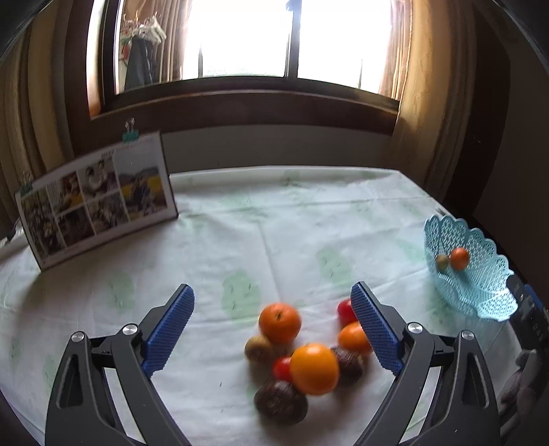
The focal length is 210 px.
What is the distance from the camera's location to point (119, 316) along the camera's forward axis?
177 millimetres

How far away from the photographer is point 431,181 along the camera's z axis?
761 mm

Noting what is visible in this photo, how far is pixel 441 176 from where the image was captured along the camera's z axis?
75.5 cm

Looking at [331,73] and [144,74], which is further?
[144,74]

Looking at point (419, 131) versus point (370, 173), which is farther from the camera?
point (419, 131)

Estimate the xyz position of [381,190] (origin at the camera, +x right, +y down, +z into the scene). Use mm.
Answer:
(252, -85, 439)

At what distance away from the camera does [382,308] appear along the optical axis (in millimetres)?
81

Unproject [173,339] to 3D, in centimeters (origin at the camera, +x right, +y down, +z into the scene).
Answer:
(-4.5, 5.1, 7.8)

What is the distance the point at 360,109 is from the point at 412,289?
0.714m

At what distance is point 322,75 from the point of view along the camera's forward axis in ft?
2.193

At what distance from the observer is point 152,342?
62 mm

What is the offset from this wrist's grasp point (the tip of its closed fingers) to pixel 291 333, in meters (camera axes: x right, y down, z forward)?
(0.017, 0.059, 0.039)

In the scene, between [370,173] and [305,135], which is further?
[305,135]

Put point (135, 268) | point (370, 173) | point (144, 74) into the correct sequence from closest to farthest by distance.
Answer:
point (135, 268) < point (370, 173) < point (144, 74)

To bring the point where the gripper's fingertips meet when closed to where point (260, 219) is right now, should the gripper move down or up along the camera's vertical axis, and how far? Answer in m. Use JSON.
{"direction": "up", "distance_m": 0.047}

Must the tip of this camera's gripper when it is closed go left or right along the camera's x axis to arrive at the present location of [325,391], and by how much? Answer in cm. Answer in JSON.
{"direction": "right", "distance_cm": 3.9}

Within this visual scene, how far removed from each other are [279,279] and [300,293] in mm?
30

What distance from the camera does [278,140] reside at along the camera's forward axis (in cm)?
67.9

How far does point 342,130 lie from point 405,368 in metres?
0.811

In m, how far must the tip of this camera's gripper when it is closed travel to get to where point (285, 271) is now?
0.125

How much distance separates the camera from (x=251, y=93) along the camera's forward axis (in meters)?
0.569

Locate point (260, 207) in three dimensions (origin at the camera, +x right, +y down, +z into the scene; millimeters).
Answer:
(-19, -32, 351)

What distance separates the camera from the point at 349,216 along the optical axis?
350 millimetres

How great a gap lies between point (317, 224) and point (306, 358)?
0.228m

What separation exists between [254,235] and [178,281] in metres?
0.123

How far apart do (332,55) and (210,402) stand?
3.318 ft

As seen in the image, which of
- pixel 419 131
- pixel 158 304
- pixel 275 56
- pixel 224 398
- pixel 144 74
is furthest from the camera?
pixel 144 74
